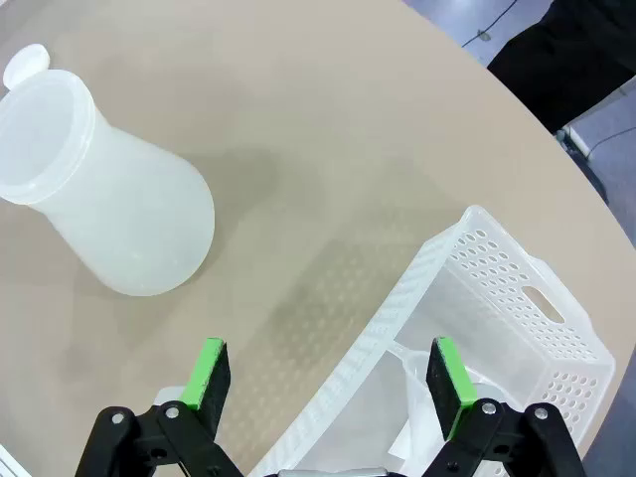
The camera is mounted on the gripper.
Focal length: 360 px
camera depth of the translucent container seen at (x=421, y=409): 10.5 in.
the flask seen at (x=110, y=199) distance from the translucent container seen at (x=421, y=409): 10.5 in.
depth order the flask seen at (x=110, y=199) vs point (x=492, y=37) - farther: Point (x=492, y=37).
point (x=68, y=14) to point (x=492, y=37) dist: 69.5 in.
point (x=68, y=14) depth value: 9.9 in.
distance from camera to point (x=256, y=39): 11.1 in.
distance camera to point (x=119, y=133): 5.1 in.
